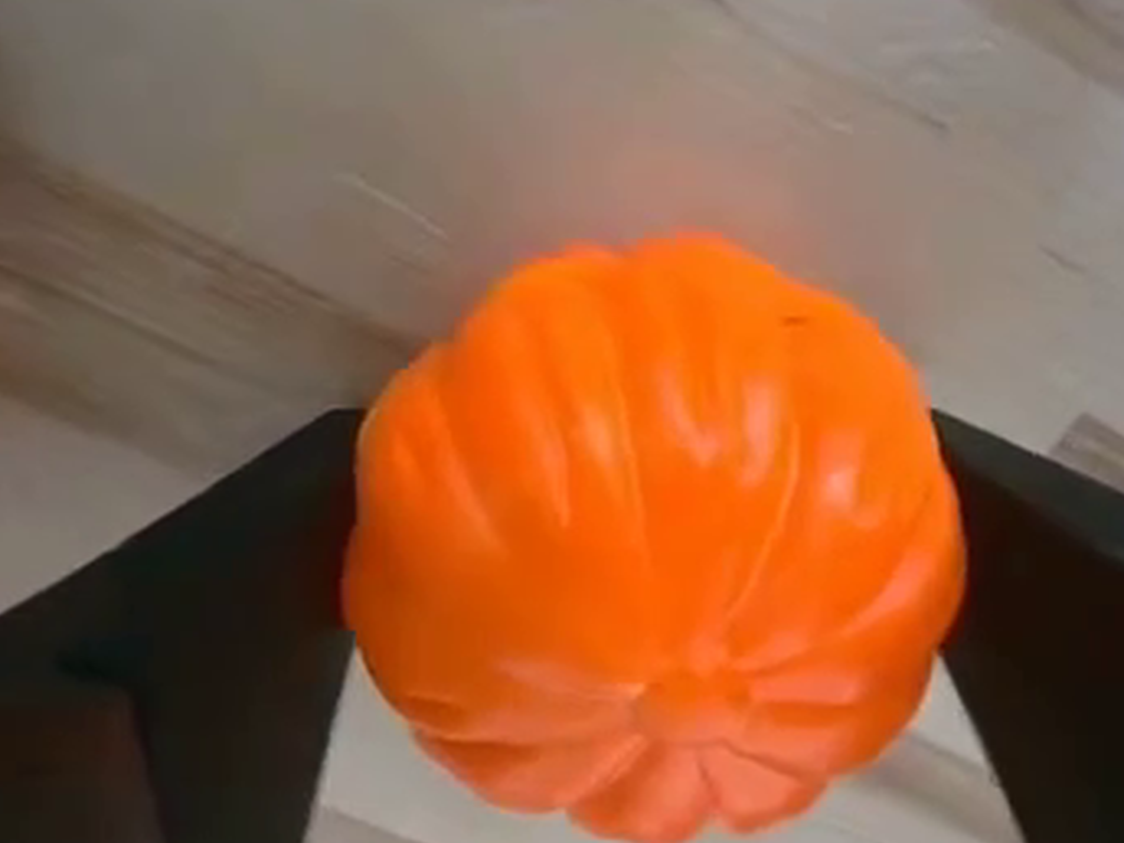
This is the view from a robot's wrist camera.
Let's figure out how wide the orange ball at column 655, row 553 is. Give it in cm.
5.0
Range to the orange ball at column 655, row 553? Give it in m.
0.077
